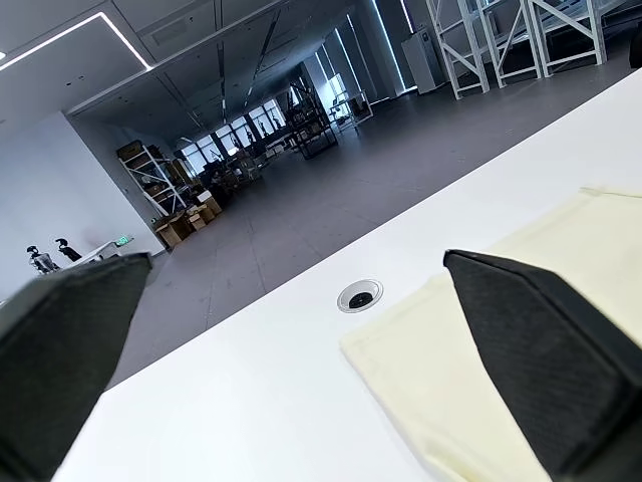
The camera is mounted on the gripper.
[request] Estimate how far from the lens the surface at column 435, row 421 is.
1) 16 centimetres 2) 23 centimetres
[reply] 2
[request] Estimate how far from the lens the surface at column 404, row 315 is.
1) 62 centimetres 2) 33 centimetres
[reply] 2
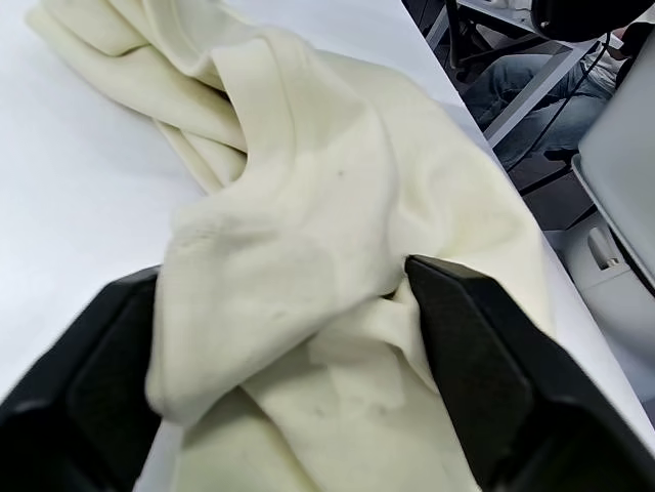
[request] Estimate how far from the lens the surface at column 341, row 274 is.
1) 13 centimetres 2) 8 centimetres
[reply] 2
[request] Estimate how far from the lens the surface at column 624, row 403 is.
1) 29 centimetres 2) 13 centimetres
[reply] 2
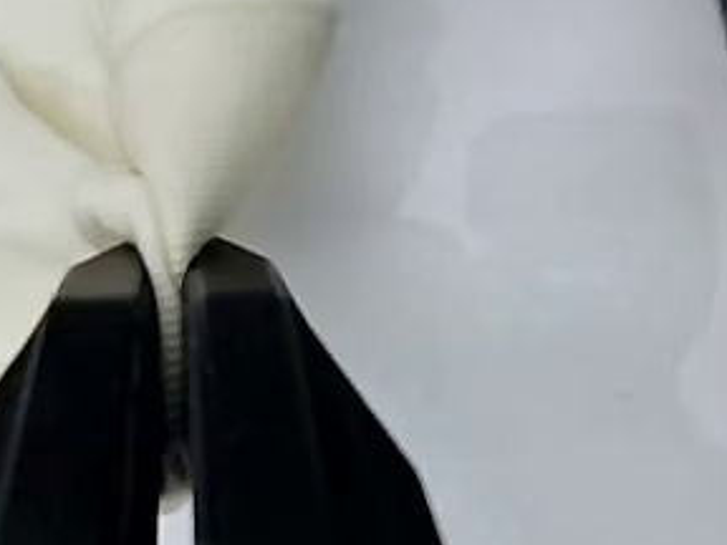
[request] Estimate how far from the lens the surface at column 473, row 177 is.
1) 29 centimetres 2) 19 centimetres
[reply] 2
[request] Estimate how far from the lens the surface at column 470, row 326 is.
1) 9 centimetres 2) 18 centimetres 3) 72 centimetres 4) 36 centimetres
[reply] 2
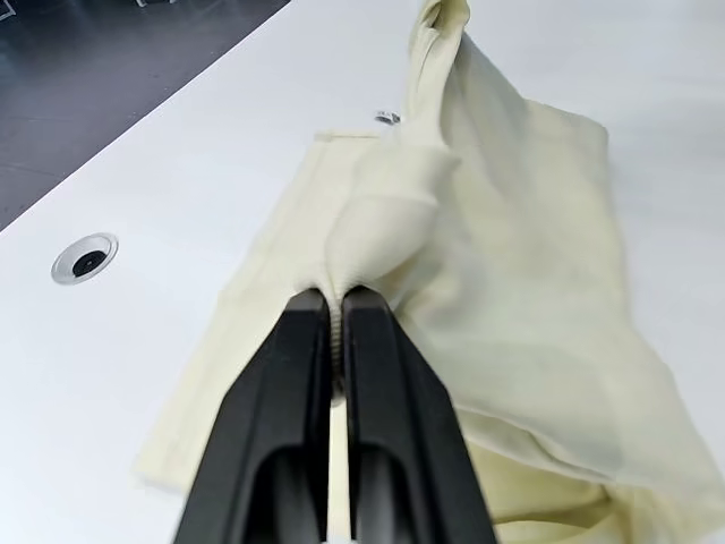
[request] Estimate how far from the lens the surface at column 20, row 441 is.
1) 82 centimetres 2) 22 centimetres 3) 43 centimetres 4) 160 centimetres
[reply] 2
[request] Estimate how far from the lens the surface at column 162, row 262 is.
1) 30 centimetres 2) 49 centimetres
[reply] 1
